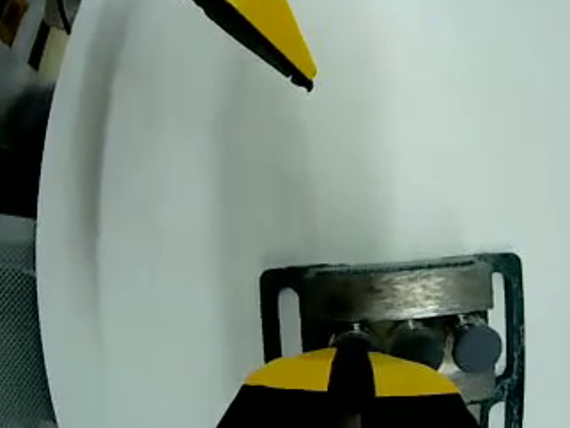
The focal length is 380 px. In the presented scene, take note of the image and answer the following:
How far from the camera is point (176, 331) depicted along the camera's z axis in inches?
8.23

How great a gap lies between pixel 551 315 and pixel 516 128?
110 mm

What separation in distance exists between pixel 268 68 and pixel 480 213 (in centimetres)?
14.9

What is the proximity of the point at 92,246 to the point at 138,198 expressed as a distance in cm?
4.9

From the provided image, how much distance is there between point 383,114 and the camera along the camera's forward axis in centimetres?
19.7

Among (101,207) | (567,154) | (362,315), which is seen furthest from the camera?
(101,207)

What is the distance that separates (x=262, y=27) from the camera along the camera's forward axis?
0.107 metres

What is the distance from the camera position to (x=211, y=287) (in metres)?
0.207

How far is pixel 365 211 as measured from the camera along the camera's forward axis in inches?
7.62

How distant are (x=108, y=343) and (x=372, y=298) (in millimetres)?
176

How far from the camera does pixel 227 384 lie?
0.654 ft

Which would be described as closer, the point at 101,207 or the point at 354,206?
the point at 354,206

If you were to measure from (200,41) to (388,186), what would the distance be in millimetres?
154

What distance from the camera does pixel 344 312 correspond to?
0.148 metres

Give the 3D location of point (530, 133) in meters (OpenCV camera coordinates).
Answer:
(0.138, -0.044, 0.177)

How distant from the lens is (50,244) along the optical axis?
0.237 meters

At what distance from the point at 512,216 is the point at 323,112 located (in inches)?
4.75

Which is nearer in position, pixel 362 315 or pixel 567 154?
pixel 362 315

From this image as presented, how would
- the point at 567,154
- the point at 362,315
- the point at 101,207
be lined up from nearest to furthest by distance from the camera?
the point at 362,315 → the point at 567,154 → the point at 101,207

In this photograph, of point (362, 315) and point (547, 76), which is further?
point (547, 76)

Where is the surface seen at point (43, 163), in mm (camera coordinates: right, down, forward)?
(-190, -33, 247)

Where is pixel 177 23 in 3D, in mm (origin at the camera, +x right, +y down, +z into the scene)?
(-80, -130, 234)

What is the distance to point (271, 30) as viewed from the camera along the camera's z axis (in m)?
0.108
